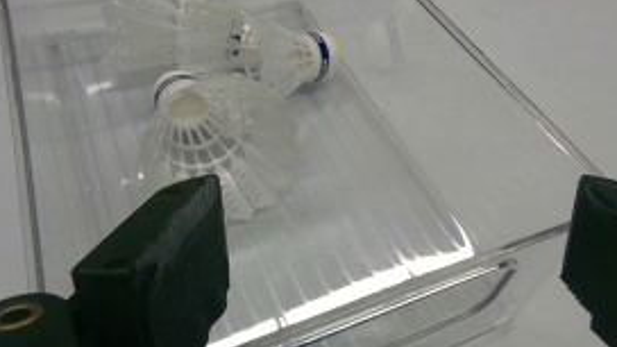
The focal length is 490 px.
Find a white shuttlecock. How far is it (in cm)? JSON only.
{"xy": [221, 132], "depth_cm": 22.4}
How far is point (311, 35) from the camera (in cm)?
26.1
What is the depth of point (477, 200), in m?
0.246
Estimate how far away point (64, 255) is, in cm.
19.9
